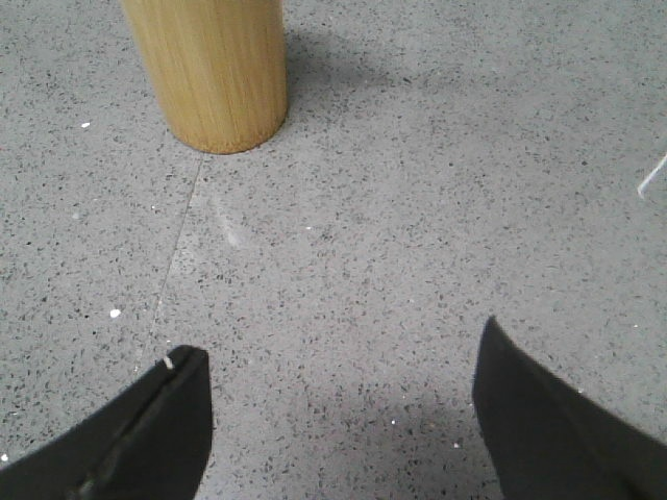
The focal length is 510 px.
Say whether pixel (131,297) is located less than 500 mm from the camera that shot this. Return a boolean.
true
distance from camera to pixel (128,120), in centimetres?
33.5 cm
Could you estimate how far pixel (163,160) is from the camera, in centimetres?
31.9 cm
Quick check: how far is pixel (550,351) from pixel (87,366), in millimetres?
234 mm
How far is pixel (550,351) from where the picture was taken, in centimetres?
26.5 cm
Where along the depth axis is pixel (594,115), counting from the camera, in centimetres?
34.3 cm
